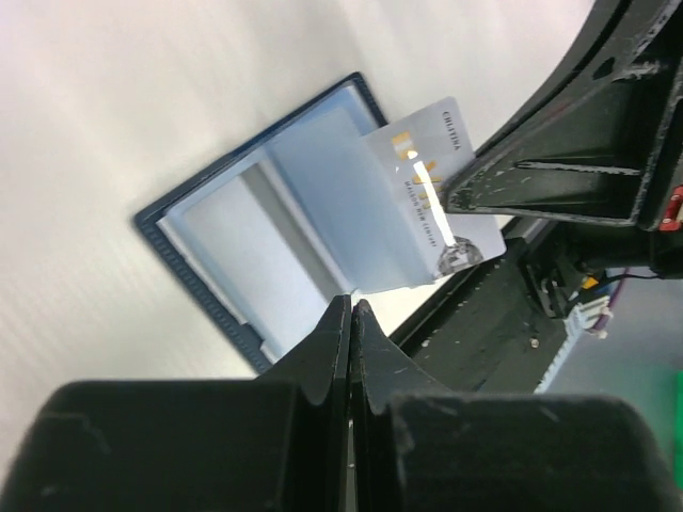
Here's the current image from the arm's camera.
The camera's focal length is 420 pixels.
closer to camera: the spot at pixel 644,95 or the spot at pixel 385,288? the spot at pixel 644,95
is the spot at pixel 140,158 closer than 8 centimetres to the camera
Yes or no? no
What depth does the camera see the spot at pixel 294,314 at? approx. 22.3 centimetres
